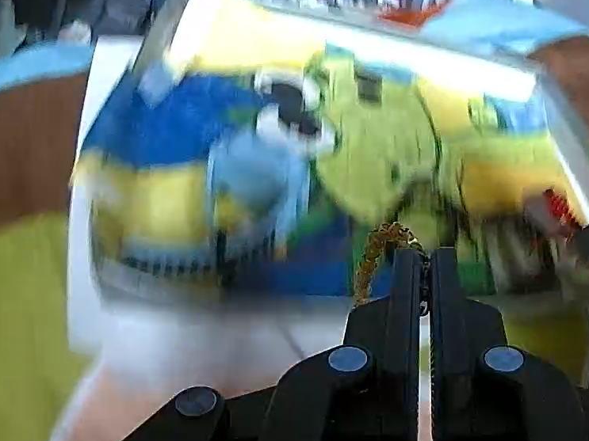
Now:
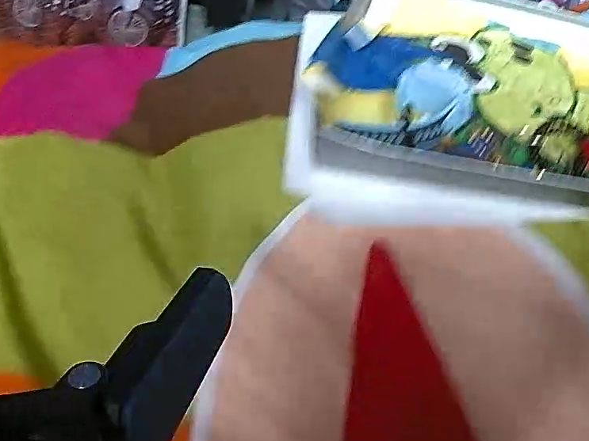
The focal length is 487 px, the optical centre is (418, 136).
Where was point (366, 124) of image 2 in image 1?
[165, 249]
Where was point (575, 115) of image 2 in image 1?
[440, 177]
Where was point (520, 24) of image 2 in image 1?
[365, 48]
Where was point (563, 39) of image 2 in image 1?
[418, 64]
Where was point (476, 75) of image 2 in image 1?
[313, 129]
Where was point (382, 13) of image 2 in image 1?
[190, 44]
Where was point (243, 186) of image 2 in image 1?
[23, 330]
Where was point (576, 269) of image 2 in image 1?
hidden
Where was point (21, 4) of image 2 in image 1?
out of view
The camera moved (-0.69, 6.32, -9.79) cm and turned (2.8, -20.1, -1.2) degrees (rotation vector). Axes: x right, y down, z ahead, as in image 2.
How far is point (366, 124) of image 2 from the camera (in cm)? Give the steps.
Same point in image 1: (165, 249)
Lens distortion: too large to triangulate
Depth ≈ 30.4 cm
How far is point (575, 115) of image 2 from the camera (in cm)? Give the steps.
Same point in image 1: (440, 177)
Lens distortion: small
Corrected for the turn = (440, 177) rotated by (-2.8, 20.1, 1.2) degrees = (621, 208)
Disparity in y = 208 − 115 = 93 px
Pixels from centre = 208 − 136 = 72 px
Depth = (focal length × move down − pixels from centre × move ahead) ÷ disparity = (487 × 6.32 − 72 × (-9.79)) ÷ 93 = (3077.84 − (-704.88)) ÷ 93 = 3782.72 ÷ 93 = 40.7 cm
